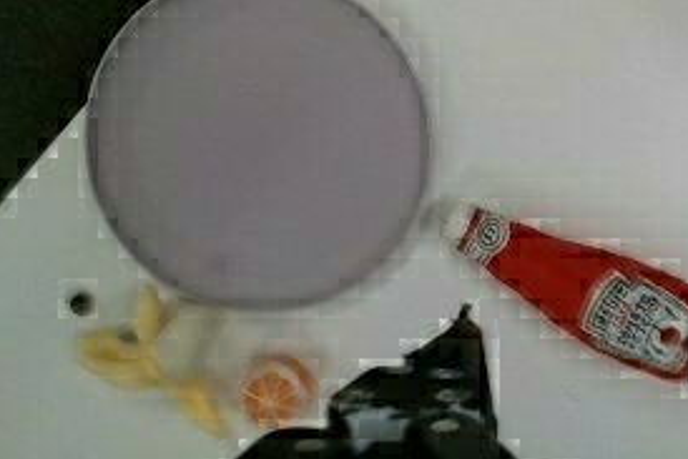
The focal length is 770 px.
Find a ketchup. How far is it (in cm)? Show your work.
Location: (618, 302)
Edge pixels: (564, 326), (596, 250)
Apparent size = sqrt((596 - 564)^2 + (326 - 250)^2) = 82 px
True size: about 5.8 cm
Depth = focal length * true size / apparent size = 770 * 5.8 / 82 = 54.5 cm
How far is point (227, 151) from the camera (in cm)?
57.0
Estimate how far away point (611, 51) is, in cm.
58.7
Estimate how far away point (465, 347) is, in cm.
14.2
